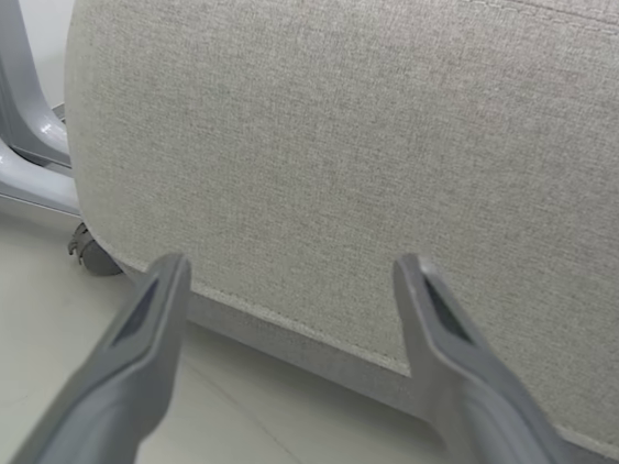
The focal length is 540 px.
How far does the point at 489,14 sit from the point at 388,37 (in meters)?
0.044

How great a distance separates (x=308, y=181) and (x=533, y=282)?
0.404ft

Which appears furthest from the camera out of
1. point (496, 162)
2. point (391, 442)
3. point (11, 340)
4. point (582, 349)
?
point (11, 340)

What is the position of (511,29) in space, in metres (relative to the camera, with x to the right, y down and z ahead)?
(0.087, -0.087, 0.230)

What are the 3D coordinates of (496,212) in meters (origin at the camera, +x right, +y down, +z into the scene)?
(0.087, -0.009, 0.251)

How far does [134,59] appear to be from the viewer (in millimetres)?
301

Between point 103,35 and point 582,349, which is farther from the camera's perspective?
point 103,35

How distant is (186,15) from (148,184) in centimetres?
10.7

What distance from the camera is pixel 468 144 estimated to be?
0.243 meters

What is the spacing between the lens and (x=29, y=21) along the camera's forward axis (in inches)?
22.19

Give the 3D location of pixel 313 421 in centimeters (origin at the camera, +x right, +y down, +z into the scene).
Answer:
(0.3, 15.5, 43.7)

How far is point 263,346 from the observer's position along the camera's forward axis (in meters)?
0.401

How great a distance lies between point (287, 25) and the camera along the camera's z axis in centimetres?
26.0

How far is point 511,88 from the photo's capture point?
231 millimetres

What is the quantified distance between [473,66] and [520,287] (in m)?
0.110

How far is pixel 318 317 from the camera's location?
0.335m

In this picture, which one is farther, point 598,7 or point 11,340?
point 11,340

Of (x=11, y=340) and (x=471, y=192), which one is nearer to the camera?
(x=471, y=192)

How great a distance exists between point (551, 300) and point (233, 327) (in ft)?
0.738

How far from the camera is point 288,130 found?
27.5 centimetres

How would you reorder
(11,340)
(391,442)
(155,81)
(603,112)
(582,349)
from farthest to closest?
(11,340) → (391,442) → (155,81) → (582,349) → (603,112)

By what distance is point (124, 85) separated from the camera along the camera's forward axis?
31.0 cm

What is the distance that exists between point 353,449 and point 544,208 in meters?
0.264
